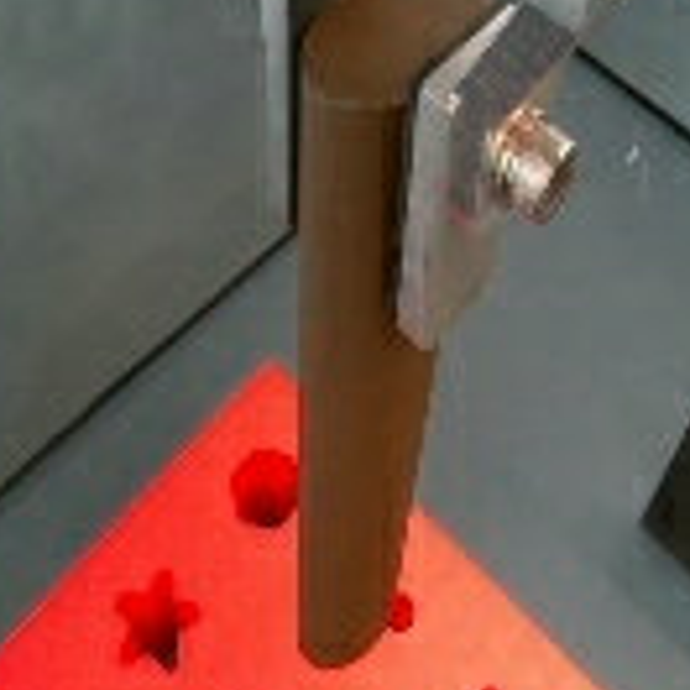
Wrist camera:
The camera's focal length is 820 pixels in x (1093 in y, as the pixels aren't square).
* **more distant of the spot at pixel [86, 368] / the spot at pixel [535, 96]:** The spot at pixel [86, 368].
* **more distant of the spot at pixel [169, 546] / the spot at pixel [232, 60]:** The spot at pixel [232, 60].
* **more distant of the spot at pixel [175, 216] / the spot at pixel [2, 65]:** The spot at pixel [175, 216].
